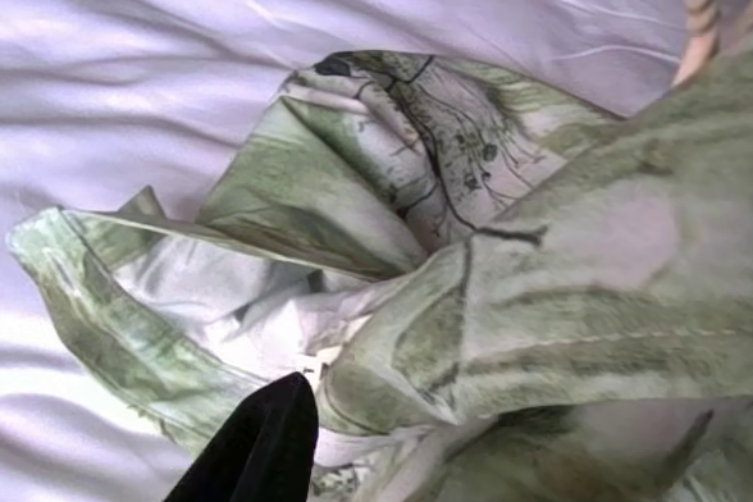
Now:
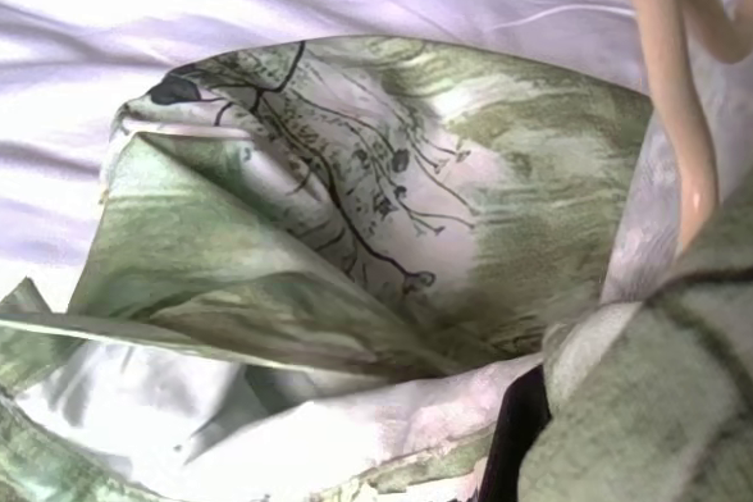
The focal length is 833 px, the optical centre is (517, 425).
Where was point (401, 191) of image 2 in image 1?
[487, 175]
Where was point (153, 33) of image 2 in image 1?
[275, 41]
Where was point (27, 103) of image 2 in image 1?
[180, 87]
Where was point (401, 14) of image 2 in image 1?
[476, 42]
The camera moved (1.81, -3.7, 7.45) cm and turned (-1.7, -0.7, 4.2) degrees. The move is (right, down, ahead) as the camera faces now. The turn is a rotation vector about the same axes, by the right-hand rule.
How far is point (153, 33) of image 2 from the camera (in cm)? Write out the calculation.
In image 1: (275, 41)
Lens distortion: small
Corrected for the turn = (275, 41) rotated by (1.7, 0.7, -4.2) degrees = (254, 31)
Disparity in x = 254 - 153 = 101 px
Pixels from centre = 254 - 517 = -263 px
Depth = (focal length × move right - pixels from centre × move ahead) / disparity = (833 × 1.81 - (-263) × 7.45) / 101 = (1507.73 - (-1959.35)) / 101 = 3467.08 / 101 = 34.3 cm
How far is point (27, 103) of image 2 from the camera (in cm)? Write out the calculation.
In image 1: (180, 87)
Lens distortion: small
Corrected for the turn = (180, 87) rotated by (1.7, 0.7, -4.2) degrees = (163, 85)
Disparity in x = 163 - 27 = 136 px
Pixels from centre = 163 - 517 = -354 px
Depth = (focal length × move right - pixels from centre × move ahead) / disparity = (833 × 1.81 - (-354) × 7.45) / 136 = (1507.73 - (-2637.3)) / 136 = 4145.03 / 136 = 30.5 cm
